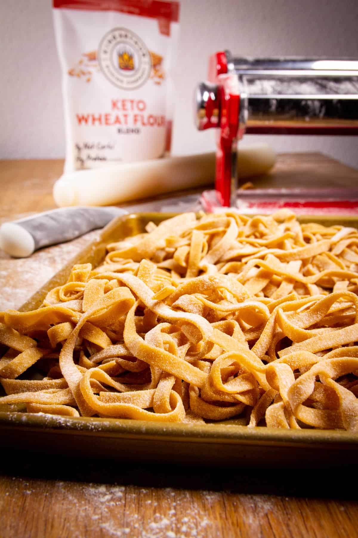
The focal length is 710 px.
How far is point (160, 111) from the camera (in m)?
0.955
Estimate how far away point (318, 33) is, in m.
1.187
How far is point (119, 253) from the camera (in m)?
0.667
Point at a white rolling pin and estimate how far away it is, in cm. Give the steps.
Location: (153, 176)
Edge pixels: (53, 194), (275, 157)
Size in pixels = √((275 − 53)² + (194 − 157)²) = 225 px
True size ≈ 28.0 cm
Distance = focal length × true size ÷ size in pixels = 710 × 28.0 ÷ 225 = 88.4 cm
